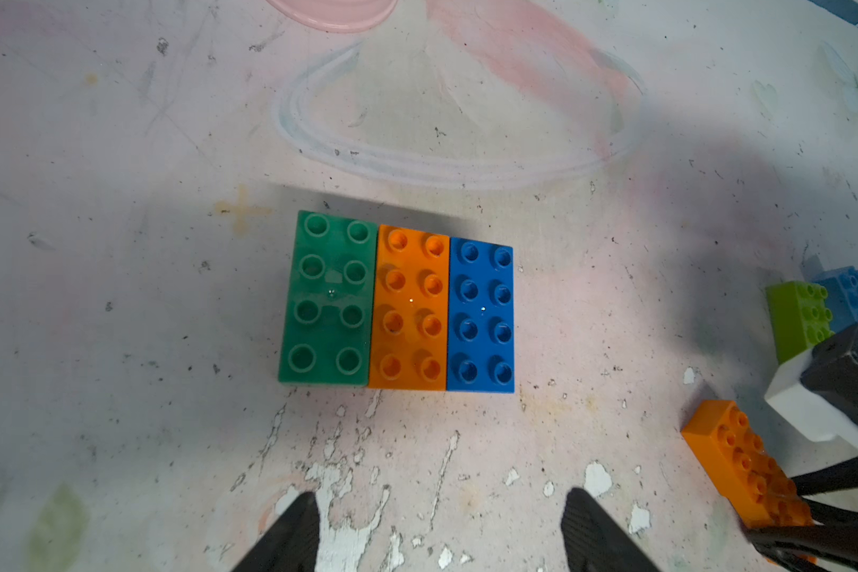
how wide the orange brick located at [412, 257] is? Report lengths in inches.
About 1.2 inches

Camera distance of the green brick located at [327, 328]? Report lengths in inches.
About 5.4 inches

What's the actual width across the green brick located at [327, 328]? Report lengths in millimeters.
About 32 millimeters

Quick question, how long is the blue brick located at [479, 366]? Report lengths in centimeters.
About 6.2 centimeters

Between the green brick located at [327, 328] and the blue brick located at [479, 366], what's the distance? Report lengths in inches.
About 2.5 inches

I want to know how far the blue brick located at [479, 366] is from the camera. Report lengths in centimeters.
About 15.3 centimeters

